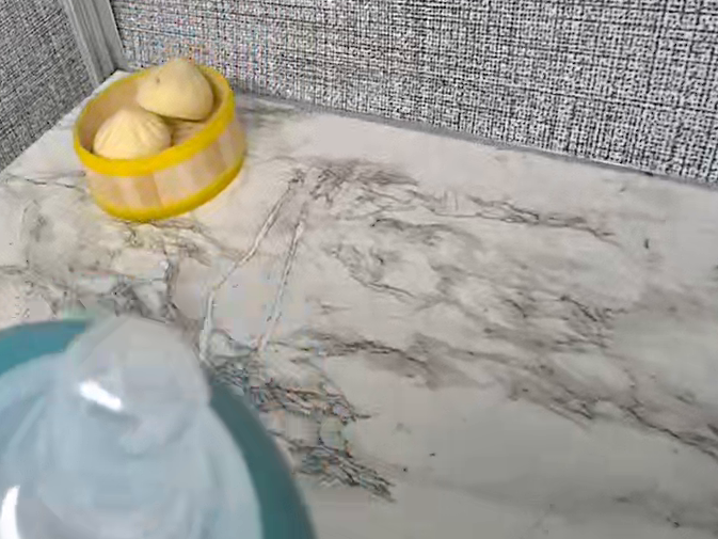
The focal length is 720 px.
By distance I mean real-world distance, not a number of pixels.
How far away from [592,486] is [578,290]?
5.72 inches

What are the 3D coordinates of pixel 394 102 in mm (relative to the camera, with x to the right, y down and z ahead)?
(26, -151, 748)

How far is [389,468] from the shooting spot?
0.489 metres

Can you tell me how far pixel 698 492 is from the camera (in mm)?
476

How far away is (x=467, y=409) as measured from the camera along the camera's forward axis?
516mm

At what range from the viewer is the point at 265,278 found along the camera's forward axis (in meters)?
0.613

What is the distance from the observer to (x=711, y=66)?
586 millimetres

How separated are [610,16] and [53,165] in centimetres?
53.6

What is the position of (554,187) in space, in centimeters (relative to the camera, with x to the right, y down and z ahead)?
(14.1, -6.2, 65.7)

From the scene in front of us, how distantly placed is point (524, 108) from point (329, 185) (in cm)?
16.6

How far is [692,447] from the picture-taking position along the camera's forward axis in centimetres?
49.6

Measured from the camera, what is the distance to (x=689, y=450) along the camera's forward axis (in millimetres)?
494

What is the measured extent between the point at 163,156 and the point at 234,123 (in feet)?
0.286

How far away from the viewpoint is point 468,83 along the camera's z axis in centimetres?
69.2

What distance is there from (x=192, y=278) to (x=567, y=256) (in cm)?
28.3

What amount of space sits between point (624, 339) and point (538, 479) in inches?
4.64

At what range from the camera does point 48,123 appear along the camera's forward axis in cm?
88.6

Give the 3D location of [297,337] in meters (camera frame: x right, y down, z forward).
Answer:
(-0.050, 0.048, 0.565)
